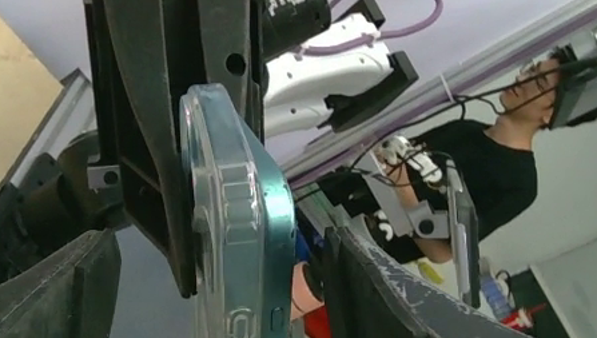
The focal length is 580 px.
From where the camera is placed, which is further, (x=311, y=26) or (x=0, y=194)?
(x=0, y=194)

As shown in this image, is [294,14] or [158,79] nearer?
[158,79]

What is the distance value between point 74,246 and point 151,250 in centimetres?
63.2

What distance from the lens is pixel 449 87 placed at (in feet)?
2.576

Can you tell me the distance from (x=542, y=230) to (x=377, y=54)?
2975mm

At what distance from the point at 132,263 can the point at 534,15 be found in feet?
1.980

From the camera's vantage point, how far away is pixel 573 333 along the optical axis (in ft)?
9.715

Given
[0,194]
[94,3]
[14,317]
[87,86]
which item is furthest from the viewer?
[87,86]

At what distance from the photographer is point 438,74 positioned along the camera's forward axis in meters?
0.793

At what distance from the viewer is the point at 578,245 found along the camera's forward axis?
3288 mm

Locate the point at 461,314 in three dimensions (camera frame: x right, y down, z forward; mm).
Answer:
(25, 22, 92)

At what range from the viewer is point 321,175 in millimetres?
850

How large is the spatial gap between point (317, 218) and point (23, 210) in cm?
94.5

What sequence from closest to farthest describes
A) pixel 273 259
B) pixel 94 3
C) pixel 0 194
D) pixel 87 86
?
1. pixel 273 259
2. pixel 94 3
3. pixel 0 194
4. pixel 87 86

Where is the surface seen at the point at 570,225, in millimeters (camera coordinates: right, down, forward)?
(1446, 294, 3193)

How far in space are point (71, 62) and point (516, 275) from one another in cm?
308.7

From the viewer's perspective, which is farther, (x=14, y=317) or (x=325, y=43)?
(x=325, y=43)

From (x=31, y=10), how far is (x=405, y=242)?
115.1 cm

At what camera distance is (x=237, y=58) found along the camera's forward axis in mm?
210

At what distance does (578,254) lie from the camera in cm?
327.0

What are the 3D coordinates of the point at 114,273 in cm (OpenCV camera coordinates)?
(-4.4, 2.5, 13.5)

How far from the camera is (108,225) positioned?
0.513 meters

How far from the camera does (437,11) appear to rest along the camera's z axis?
74.2 centimetres
